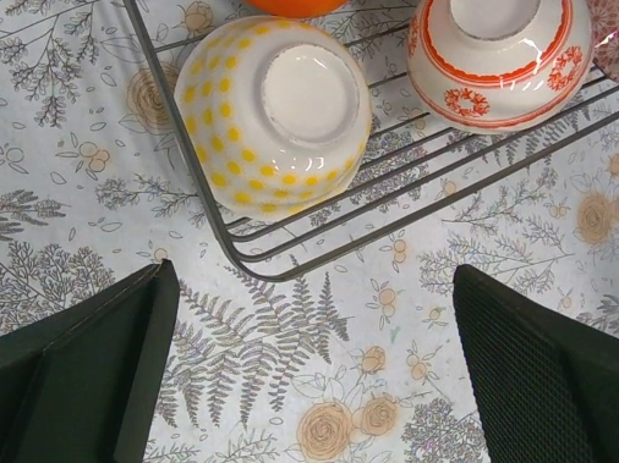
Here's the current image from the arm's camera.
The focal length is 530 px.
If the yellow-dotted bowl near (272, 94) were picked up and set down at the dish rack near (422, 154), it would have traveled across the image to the right.
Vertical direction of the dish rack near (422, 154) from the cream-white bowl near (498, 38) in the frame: down
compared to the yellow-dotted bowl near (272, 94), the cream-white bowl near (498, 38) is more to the right in this shot.
